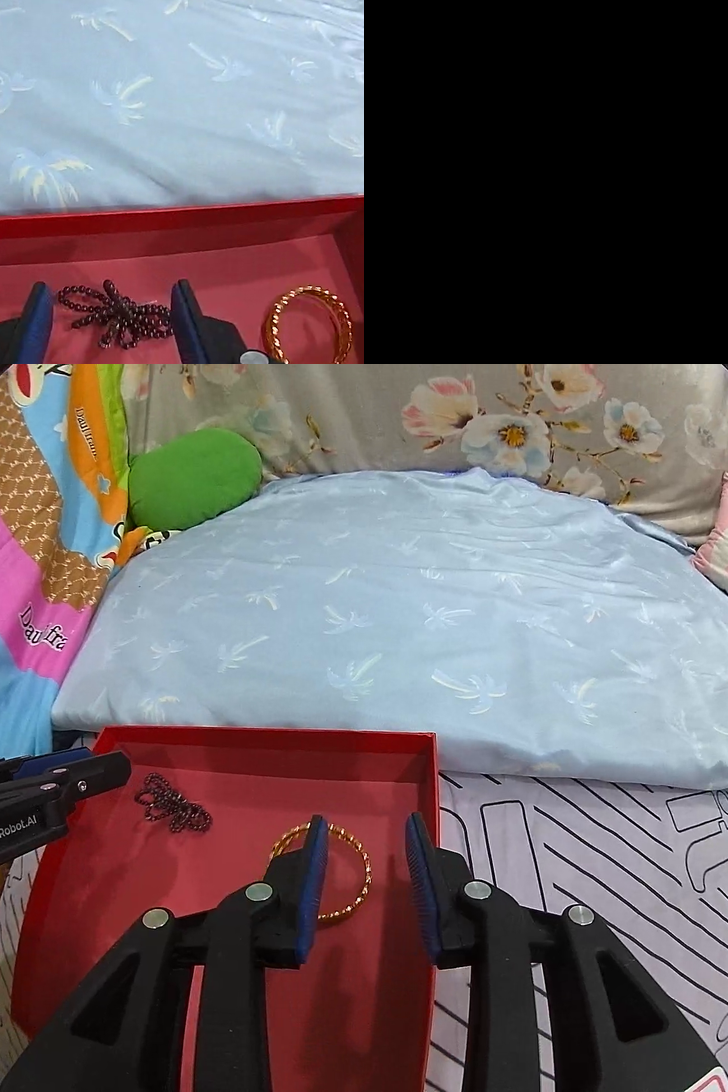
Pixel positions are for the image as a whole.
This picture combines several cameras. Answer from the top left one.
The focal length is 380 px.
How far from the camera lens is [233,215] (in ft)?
0.64

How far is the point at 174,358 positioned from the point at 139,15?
25.8 centimetres

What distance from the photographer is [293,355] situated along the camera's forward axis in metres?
0.20

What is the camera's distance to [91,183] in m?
0.18

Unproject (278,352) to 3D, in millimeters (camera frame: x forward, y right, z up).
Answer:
(193, 58, -94)

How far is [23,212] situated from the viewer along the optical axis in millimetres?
169

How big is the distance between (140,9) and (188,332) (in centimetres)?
28.1

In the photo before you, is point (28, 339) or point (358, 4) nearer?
point (28, 339)

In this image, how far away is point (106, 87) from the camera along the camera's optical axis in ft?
0.75

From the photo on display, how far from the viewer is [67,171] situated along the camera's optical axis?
0.18 metres

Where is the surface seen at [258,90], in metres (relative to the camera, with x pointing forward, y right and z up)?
(0.276, 0.059, 0.068)

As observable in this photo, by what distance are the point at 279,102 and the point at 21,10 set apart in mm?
214

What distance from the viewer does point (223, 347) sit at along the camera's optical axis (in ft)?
0.28

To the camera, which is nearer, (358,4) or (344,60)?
(344,60)

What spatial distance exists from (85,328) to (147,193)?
0.251 ft

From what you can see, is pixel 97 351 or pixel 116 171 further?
pixel 116 171

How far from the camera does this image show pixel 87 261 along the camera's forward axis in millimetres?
195
